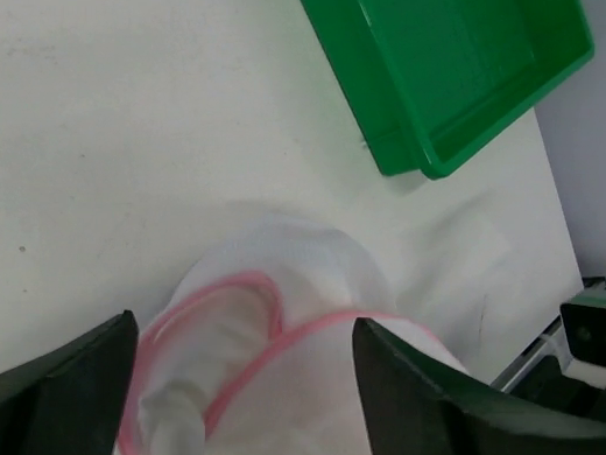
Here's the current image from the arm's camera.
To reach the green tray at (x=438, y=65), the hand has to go right.
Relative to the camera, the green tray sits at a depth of 46.8cm.
